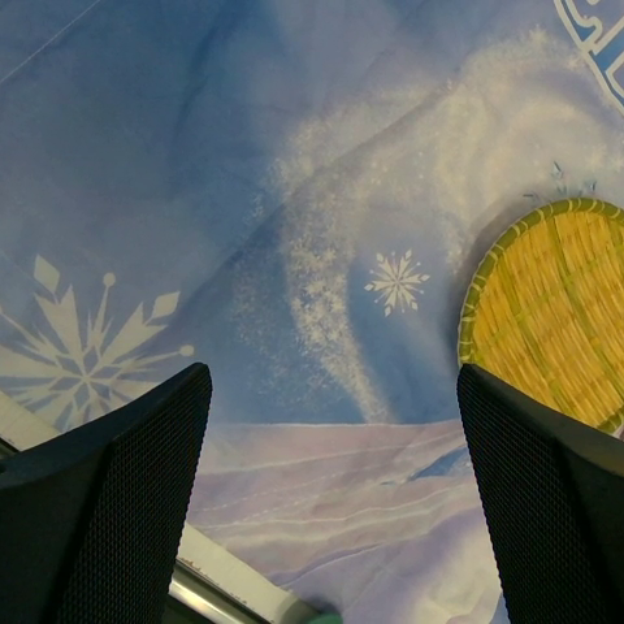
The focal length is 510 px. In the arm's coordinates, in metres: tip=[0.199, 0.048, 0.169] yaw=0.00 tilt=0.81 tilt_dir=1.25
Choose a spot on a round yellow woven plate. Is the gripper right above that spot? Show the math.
Round yellow woven plate: pixel (567, 308)
Going straight down, the gripper lands at: (251, 315)
Error right in the image ≈ 0.219 m
Error up in the image ≈ -0.004 m
Image right, in the arm's axes = (cos(yaw), sin(yaw)) = (cos(0.00), sin(0.00)) = (1.000, 0.000)
Image up, in the arm's axes = (-sin(yaw), cos(yaw)) = (0.000, 1.000)
Move = error right × image right + error up × image up = 0.219 × (1.000, 0.000) + (-0.004) × (0.000, 1.000) = (0.219, -0.004) m
Target = tip + move = (0.199, 0.048) + (0.219, -0.004) = (0.418, 0.044) m
Length of the move = √(0.219² + (-0.004)²) = 0.219 m
Lined up (within 0.02 m)? 0.219 ≥ 0.02, so no
